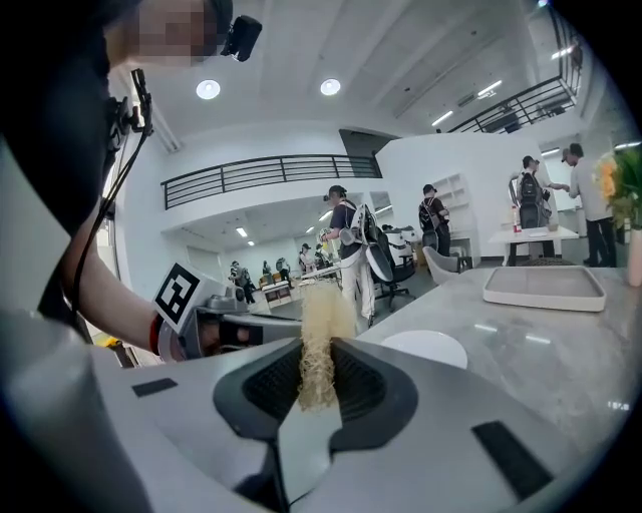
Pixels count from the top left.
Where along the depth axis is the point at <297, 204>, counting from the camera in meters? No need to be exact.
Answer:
3.5
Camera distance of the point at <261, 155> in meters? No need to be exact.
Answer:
3.0
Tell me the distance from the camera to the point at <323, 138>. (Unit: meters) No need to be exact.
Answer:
3.6
